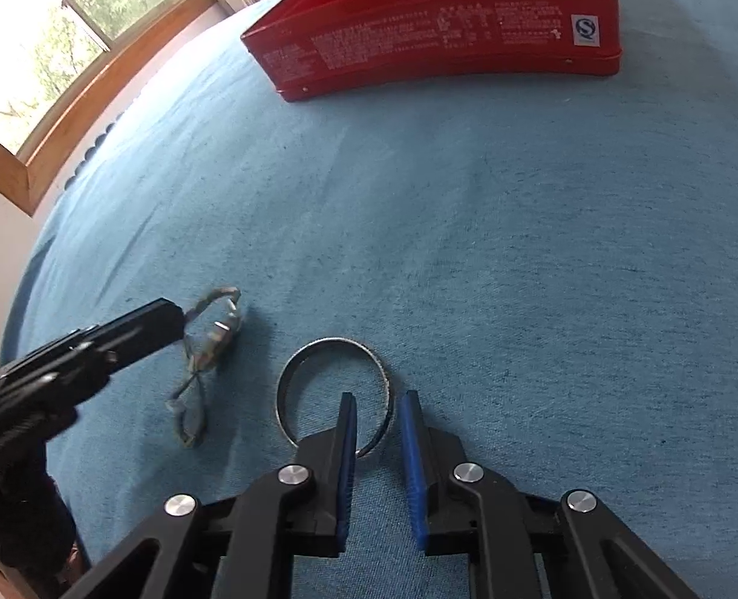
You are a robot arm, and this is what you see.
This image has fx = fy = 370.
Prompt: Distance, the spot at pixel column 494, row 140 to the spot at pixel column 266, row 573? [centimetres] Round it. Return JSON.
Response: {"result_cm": 18}

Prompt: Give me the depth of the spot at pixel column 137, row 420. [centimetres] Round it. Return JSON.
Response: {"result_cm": 18}

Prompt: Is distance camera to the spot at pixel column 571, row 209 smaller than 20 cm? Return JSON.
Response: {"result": true}

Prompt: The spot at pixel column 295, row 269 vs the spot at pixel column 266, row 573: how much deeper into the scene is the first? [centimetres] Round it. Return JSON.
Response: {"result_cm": 12}

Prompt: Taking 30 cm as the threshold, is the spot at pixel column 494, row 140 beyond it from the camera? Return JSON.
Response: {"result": false}

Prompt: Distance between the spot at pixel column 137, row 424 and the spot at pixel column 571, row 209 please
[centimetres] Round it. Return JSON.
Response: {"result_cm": 25}

